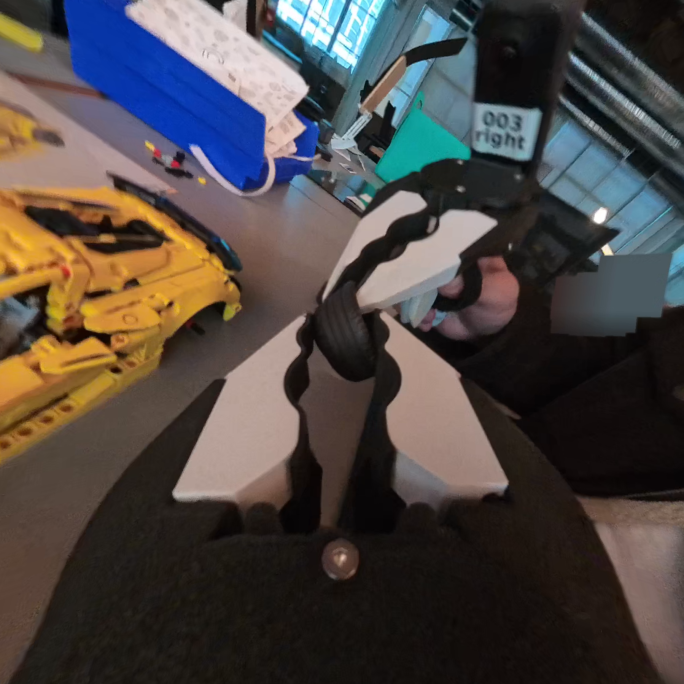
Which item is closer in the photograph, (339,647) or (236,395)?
(339,647)

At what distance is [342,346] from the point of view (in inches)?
4.93

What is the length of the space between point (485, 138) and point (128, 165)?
35.4 cm

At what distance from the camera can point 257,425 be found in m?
0.08

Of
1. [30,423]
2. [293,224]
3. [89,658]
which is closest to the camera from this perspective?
[89,658]

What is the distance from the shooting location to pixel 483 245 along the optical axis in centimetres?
15.5

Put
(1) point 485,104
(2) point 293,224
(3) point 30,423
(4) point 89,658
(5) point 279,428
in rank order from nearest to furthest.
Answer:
(4) point 89,658 < (5) point 279,428 < (3) point 30,423 < (1) point 485,104 < (2) point 293,224

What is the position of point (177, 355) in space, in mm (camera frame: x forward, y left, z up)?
(205, 108, -9)

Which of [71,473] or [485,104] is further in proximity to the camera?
[485,104]

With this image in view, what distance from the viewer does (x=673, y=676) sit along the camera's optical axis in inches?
7.16

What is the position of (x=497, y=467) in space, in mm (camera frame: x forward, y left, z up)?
(67, -35, -28)

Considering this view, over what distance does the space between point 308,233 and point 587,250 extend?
38.32 inches

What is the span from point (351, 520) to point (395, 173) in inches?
52.84

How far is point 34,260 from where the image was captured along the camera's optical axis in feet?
0.40

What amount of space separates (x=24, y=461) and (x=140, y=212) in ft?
0.51

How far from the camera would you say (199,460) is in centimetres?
7.0

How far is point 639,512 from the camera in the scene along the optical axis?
23.2cm

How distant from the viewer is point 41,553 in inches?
4.59

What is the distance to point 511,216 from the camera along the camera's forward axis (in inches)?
6.77

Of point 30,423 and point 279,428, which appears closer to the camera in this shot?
point 279,428

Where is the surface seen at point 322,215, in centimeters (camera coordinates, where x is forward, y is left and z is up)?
(55.9, 3.5, 23.0)

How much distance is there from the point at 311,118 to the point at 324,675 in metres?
1.69

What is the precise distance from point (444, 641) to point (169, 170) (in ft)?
1.51
